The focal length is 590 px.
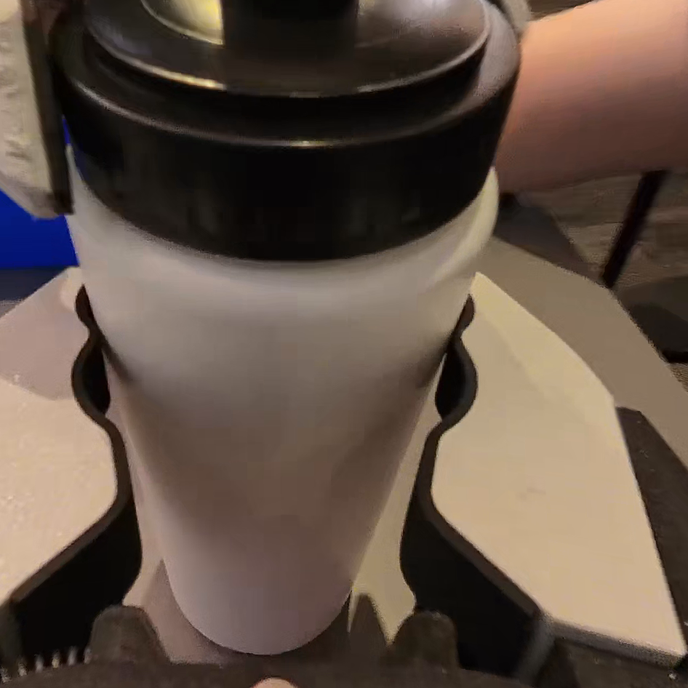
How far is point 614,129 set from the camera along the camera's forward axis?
0.329 meters

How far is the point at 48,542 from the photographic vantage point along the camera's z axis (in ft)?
0.215

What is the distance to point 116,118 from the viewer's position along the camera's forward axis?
61 millimetres

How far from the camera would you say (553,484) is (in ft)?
0.266

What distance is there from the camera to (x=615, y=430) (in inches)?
3.57

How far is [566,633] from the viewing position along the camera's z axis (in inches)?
2.57

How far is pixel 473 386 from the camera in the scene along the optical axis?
0.096 m

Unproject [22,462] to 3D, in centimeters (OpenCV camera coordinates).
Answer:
(-4.3, 1.5, 7.4)

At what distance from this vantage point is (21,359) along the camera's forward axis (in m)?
0.090

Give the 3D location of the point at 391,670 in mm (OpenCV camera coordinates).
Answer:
(4, 29, 56)

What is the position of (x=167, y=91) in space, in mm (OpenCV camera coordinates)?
(-20, -28, 61)

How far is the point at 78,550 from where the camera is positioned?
0.065 metres
